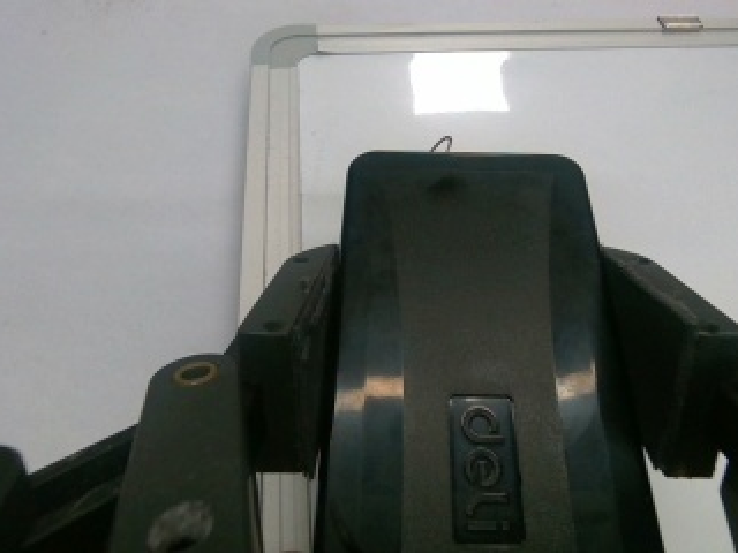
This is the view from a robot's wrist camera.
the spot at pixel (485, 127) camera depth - 175 millimeters
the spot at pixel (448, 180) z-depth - 96 millimeters
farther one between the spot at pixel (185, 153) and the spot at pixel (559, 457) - the spot at pixel (185, 153)
